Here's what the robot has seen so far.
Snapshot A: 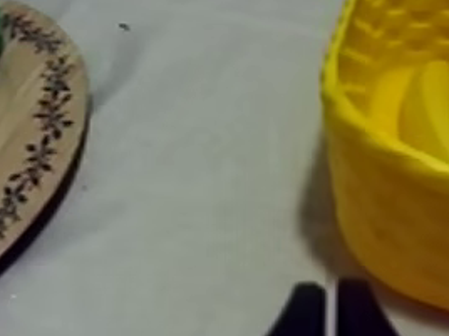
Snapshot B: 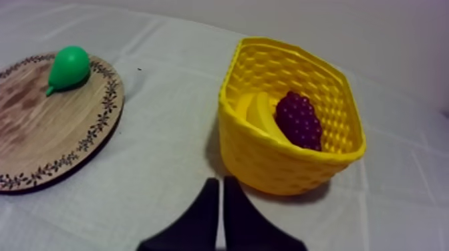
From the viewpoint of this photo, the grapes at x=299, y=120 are 37 cm away.
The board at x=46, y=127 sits 30 cm from the camera.
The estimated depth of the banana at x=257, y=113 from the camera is 37 cm.
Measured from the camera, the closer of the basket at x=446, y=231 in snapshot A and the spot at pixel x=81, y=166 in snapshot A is the basket at x=446, y=231 in snapshot A.
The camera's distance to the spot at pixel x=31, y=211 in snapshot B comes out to 22 cm.
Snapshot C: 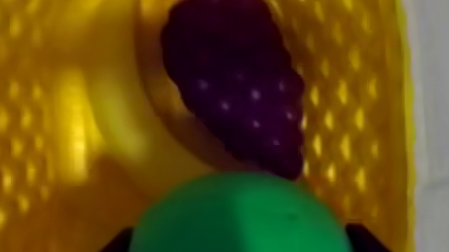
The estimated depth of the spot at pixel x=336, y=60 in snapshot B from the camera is 63 cm.
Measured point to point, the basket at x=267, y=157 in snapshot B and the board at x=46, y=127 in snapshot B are 30 cm apart.
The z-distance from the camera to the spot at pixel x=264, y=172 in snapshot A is 37 cm.
